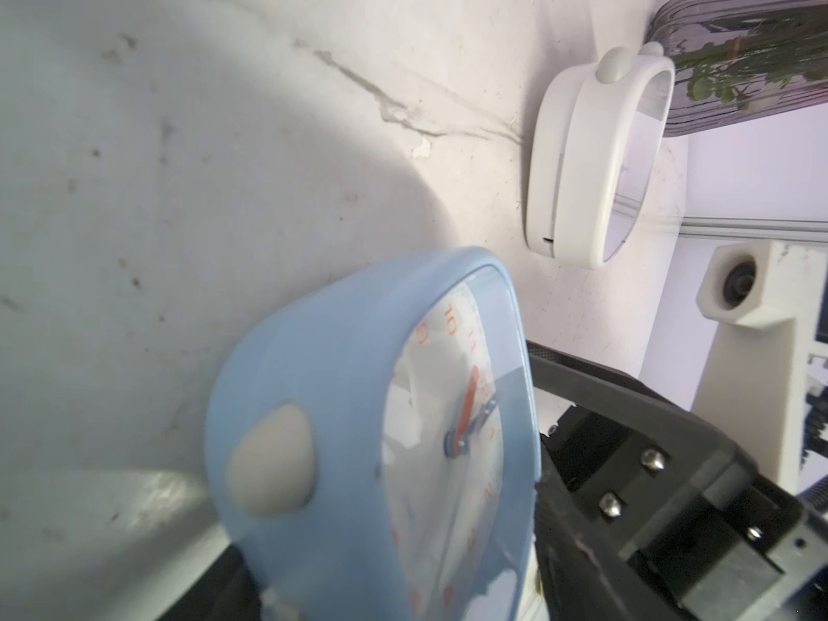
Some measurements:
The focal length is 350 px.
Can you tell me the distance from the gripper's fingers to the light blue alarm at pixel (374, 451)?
5.2 centimeters
